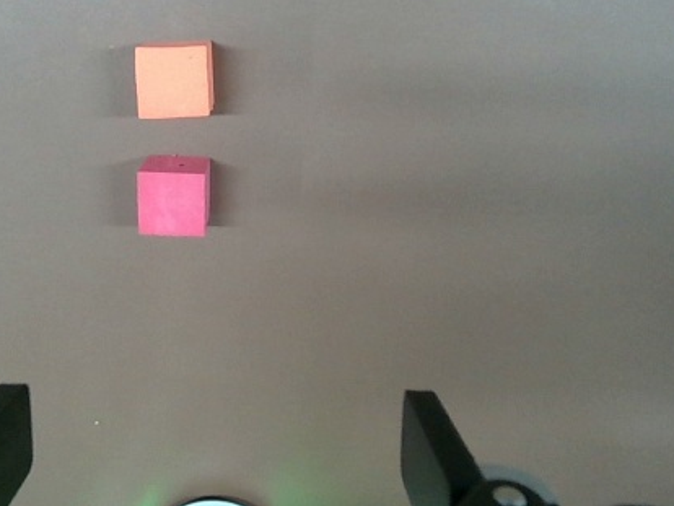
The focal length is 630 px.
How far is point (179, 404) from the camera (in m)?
0.68
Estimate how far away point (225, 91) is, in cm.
59.0
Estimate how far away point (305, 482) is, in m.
0.71
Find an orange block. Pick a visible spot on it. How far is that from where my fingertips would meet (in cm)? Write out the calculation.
Where the fingertips would meet: at (217, 426), depth ≈ 16.4 cm
Orange block: at (175, 74), depth ≈ 52.3 cm
Forward = object depth − fingertip depth = 52.3 − 16.4 = 35.9 cm
Right of the fingertips ≈ -5.8 cm
Down from the fingertips ≈ -15.6 cm
Distance = √(forward² + right² + down²) = √(35.9² + (-5.8)² + (-15.6)²) = 39.6 cm
